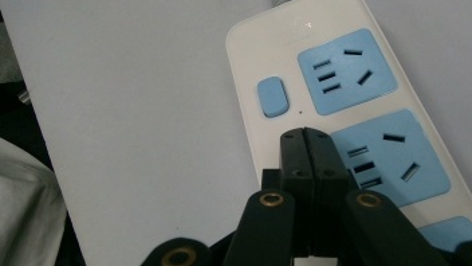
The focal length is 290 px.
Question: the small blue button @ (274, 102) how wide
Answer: The real-world width of the small blue button @ (274, 102) is close to 0.011 m.

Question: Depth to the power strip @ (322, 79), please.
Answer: The range from the camera to the power strip @ (322, 79) is 0.125 m.

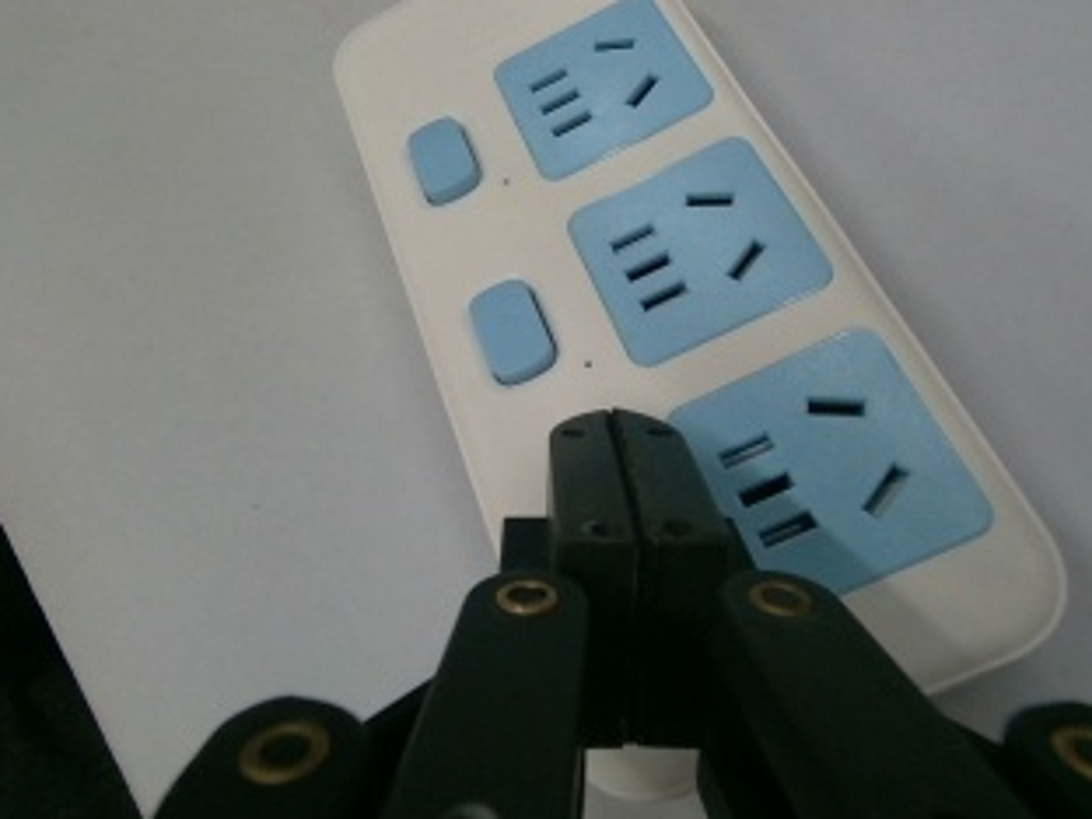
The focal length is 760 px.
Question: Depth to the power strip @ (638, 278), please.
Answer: The range from the camera to the power strip @ (638, 278) is 0.128 m.

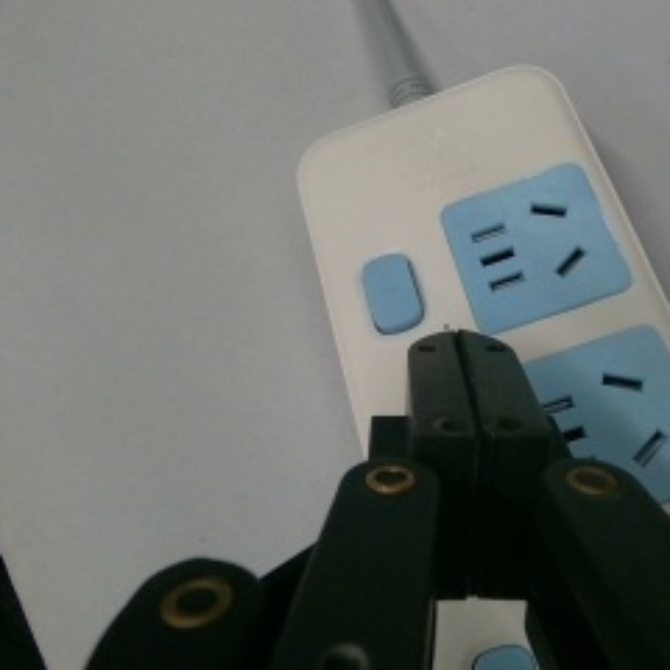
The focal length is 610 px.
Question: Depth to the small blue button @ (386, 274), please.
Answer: The range from the camera to the small blue button @ (386, 274) is 0.138 m.

